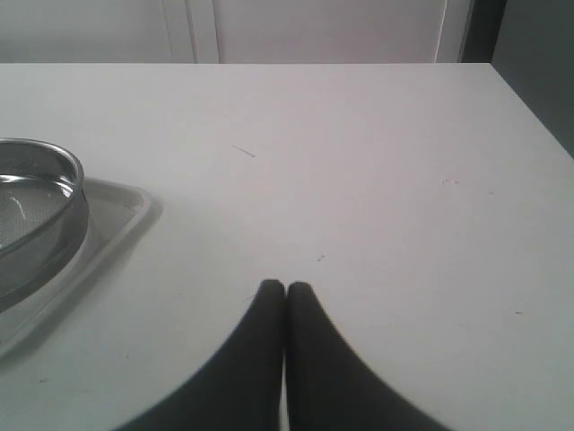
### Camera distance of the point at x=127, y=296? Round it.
roughly 32 centimetres

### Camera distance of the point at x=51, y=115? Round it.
roughly 56 centimetres

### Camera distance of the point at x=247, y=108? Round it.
roughly 57 centimetres

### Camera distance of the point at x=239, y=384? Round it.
roughly 7 centimetres

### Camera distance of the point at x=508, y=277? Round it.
roughly 33 centimetres

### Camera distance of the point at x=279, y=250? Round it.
roughly 36 centimetres

